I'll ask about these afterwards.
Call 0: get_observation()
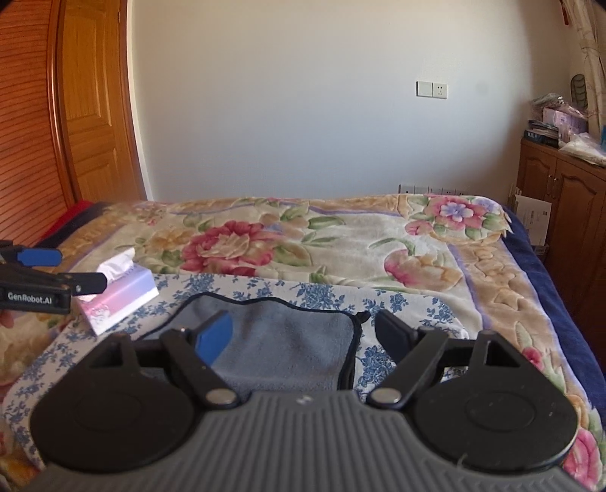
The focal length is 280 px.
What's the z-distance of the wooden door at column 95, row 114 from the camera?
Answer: 1.2 m or so.
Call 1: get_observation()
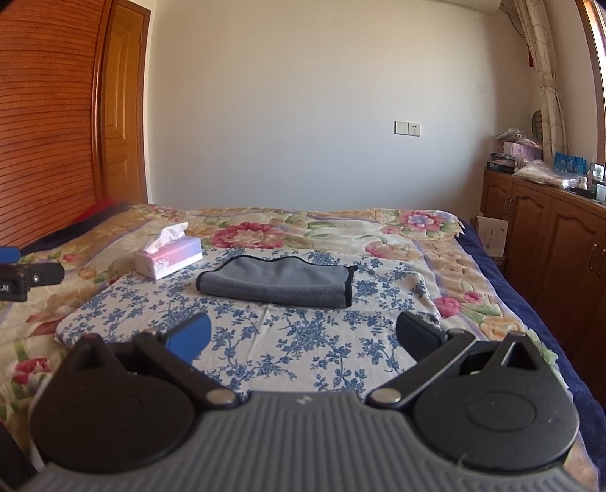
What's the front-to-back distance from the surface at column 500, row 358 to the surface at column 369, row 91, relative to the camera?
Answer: The surface at column 369, row 91 is farther by 1.5 m.
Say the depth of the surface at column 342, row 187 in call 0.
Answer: Maybe 1.6 m.
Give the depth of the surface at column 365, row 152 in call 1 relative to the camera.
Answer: I'd estimate 1.7 m.
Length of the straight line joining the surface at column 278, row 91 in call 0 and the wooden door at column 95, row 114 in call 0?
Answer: Approximately 1.2 m.
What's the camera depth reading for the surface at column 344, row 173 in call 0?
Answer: The surface at column 344, row 173 in call 0 sits about 1.6 m away.
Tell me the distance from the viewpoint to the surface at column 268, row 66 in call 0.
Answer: Maybe 1.3 m.
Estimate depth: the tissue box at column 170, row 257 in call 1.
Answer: It's about 0.6 m away.
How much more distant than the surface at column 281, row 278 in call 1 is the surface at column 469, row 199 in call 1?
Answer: 1.1 m, approximately.
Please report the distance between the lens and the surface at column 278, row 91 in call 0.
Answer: I'd say 1.4 m.
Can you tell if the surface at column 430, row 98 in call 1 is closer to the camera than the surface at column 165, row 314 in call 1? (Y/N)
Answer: N
